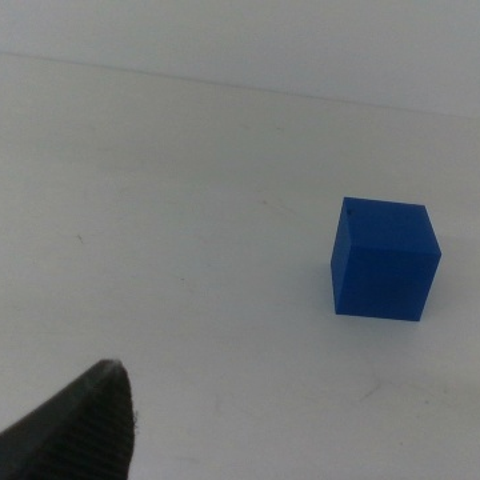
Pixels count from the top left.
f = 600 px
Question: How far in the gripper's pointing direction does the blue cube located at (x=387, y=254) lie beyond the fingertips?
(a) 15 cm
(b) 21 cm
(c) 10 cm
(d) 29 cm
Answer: b

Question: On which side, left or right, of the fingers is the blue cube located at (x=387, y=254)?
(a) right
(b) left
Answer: a

